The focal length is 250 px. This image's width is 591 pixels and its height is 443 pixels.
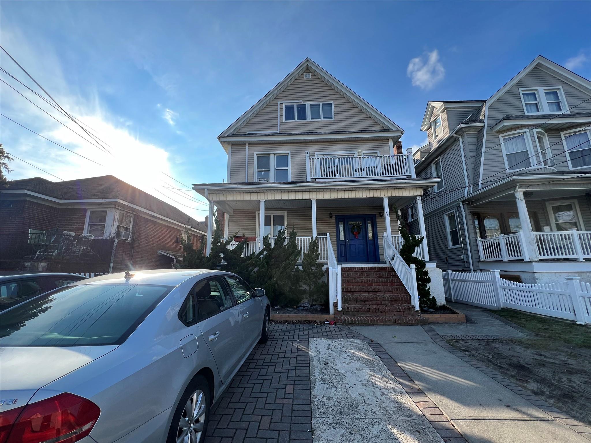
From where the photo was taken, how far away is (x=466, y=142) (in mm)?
12523

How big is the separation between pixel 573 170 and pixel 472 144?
3843 millimetres

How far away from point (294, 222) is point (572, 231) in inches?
405

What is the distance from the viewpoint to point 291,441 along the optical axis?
2.36 m

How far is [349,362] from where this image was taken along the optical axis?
13.5ft

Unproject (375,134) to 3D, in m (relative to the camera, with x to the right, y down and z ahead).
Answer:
(3.95, -4.29, 12.37)

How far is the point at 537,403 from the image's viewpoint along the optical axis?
2.97 m

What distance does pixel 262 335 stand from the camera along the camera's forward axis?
189 inches

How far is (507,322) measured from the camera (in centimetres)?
649

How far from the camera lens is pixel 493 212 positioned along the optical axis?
12.3 metres

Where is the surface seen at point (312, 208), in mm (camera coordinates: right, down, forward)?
(663, -477, 9523)

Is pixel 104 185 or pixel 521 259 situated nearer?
pixel 521 259

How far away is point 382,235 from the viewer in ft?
35.3

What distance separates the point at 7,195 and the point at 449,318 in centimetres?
1717

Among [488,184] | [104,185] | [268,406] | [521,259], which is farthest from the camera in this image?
[104,185]

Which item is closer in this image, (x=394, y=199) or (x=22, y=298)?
(x=22, y=298)

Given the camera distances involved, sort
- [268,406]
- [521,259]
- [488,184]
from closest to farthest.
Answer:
[268,406]
[521,259]
[488,184]

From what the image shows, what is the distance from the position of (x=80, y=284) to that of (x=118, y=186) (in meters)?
13.9

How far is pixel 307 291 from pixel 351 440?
18.0 ft

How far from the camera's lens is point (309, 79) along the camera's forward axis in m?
13.7

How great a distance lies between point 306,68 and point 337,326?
13.4 m

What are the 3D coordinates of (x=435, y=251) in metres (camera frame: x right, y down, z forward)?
(8.23, 1.76, 14.79)

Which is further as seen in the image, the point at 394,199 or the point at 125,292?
the point at 394,199
